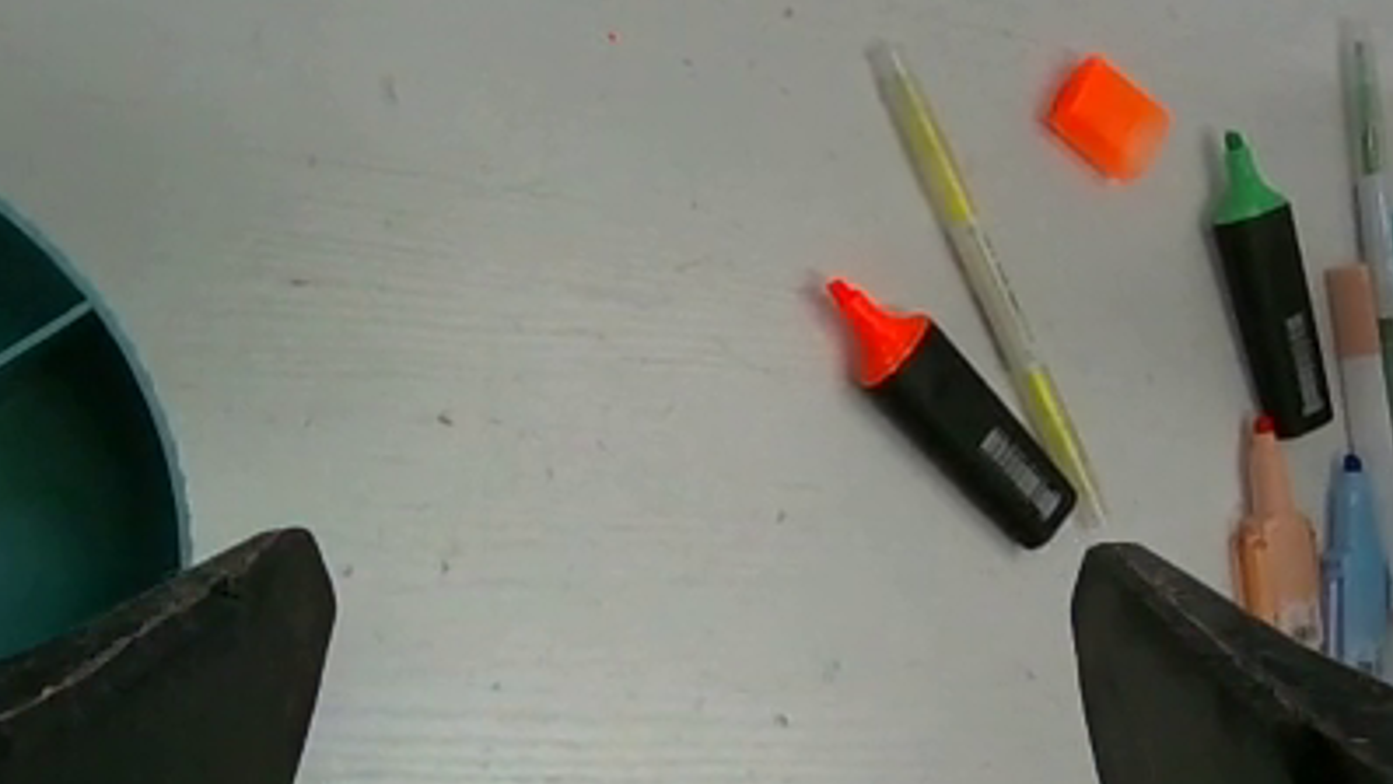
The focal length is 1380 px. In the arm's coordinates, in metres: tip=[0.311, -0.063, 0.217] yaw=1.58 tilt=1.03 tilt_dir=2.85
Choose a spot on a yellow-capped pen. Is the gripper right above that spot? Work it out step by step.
Yellow-capped pen: at (897, 89)
Where the gripper would land: (365, 540)
Error right in the picture ≈ 0.143 m
Error up in the picture ≈ 0.127 m
Picture right, in the arm's axes = (cos(yaw), sin(yaw)) = (cos(1.58), sin(1.58)) = (-0.009, 1.000)
Picture up, in the arm's axes = (-sin(yaw), cos(yaw)) = (-1.000, -0.009)
Move = error right * picture right + error up * picture up = 0.143 * (-0.009, 1.000) + 0.127 * (-1.000, -0.009) = (-0.128, 0.142) m
New position = tip + move = (0.311, -0.063) + (-0.128, 0.142) = (0.183, 0.079) m
Distance to move = sqrt((-0.128)^2 + 0.142^2) = 0.191 m
Lined up (within 0.02 m)? 0.191 >= 0.02, so no
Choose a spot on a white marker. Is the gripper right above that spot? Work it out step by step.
White marker: at (1349, 281)
Where the gripper would land: (365, 540)
Error right in the picture ≈ 0.316 m
Error up in the picture ≈ 0.083 m
Picture right, in the arm's axes = (cos(yaw), sin(yaw)) = (cos(1.58), sin(1.58)) = (-0.009, 1.000)
Picture up, in the arm's axes = (-sin(yaw), cos(yaw)) = (-1.000, -0.009)
Move = error right * picture right + error up * picture up = 0.316 * (-0.009, 1.000) + 0.083 * (-1.000, -0.009) = (-0.086, 0.315) m
New position = tip + move = (0.311, -0.063) + (-0.086, 0.315) = (0.225, 0.252) m
Distance to move = sqrt((-0.086)^2 + 0.315^2) = 0.327 m
Lined up (within 0.02 m)? 0.327 >= 0.02, so no
